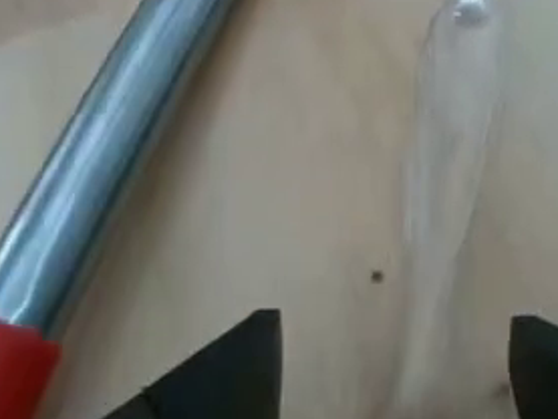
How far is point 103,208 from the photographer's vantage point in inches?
5.22

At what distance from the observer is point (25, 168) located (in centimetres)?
15.2

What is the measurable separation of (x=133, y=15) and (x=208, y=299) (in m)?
0.070

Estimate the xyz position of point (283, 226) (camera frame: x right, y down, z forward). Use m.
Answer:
(0.001, 0.004, 0.137)

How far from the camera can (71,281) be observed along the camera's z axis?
12.7cm

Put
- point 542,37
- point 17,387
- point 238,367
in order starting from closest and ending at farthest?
point 238,367 → point 17,387 → point 542,37

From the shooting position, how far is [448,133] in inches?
5.57

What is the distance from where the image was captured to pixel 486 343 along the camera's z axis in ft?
0.396

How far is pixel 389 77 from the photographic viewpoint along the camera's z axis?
0.492 ft

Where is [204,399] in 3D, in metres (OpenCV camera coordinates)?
(-0.008, 0.021, 0.074)

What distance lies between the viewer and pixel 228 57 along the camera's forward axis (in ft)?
0.519

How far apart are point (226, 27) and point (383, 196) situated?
0.060 m

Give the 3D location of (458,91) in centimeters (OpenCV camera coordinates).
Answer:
(4.1, -2.7, 14.6)

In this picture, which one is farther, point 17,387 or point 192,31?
point 192,31

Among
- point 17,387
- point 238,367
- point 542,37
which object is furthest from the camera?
point 542,37

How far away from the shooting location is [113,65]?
0.146 m

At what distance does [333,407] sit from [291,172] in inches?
2.00

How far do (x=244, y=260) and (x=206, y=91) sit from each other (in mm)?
44

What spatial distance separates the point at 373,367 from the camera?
12.2 centimetres

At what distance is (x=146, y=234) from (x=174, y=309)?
0.060 feet

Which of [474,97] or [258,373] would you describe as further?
[474,97]

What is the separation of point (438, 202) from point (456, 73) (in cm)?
3.4

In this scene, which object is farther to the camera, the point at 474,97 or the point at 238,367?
the point at 474,97
